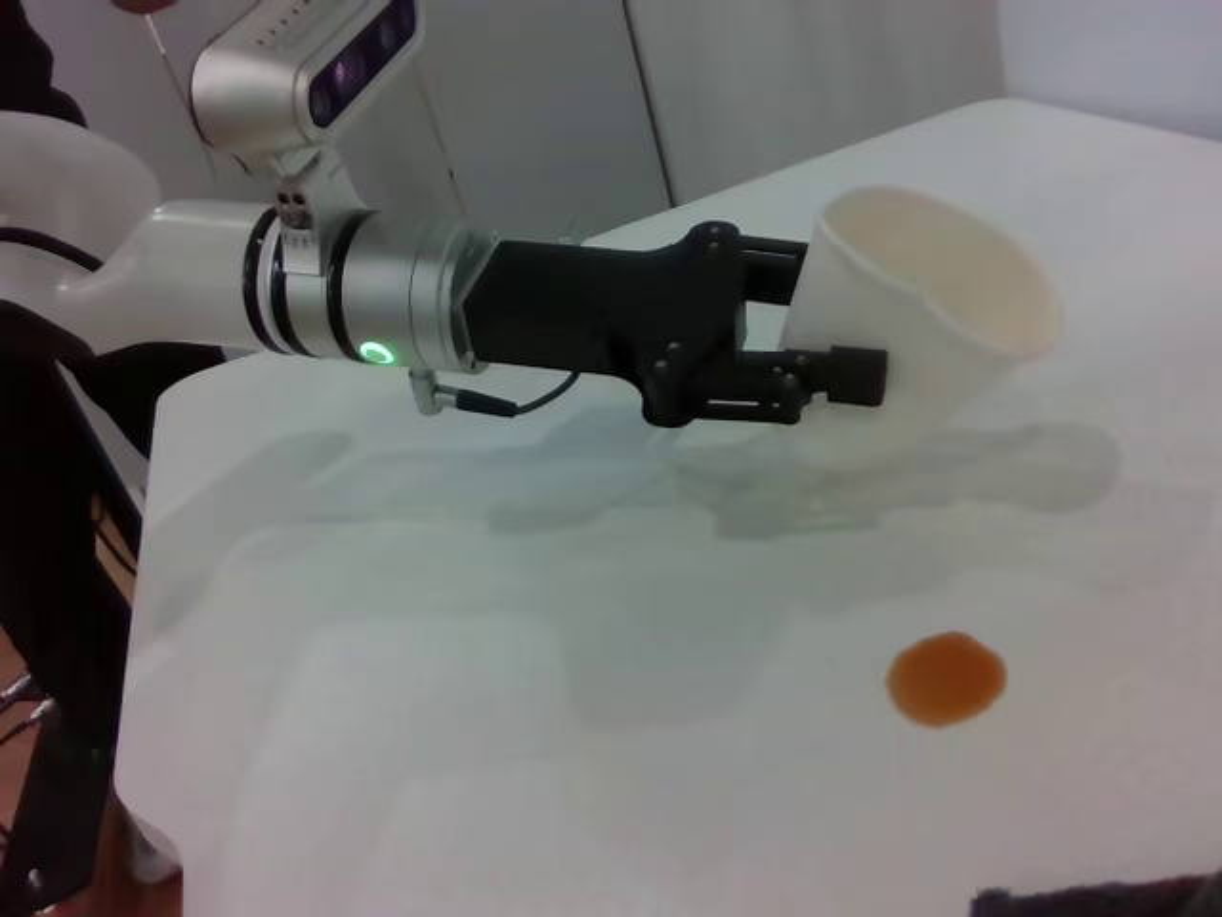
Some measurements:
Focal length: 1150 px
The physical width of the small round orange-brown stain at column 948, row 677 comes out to 0.034 m.
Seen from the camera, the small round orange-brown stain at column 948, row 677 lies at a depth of 0.333 m.
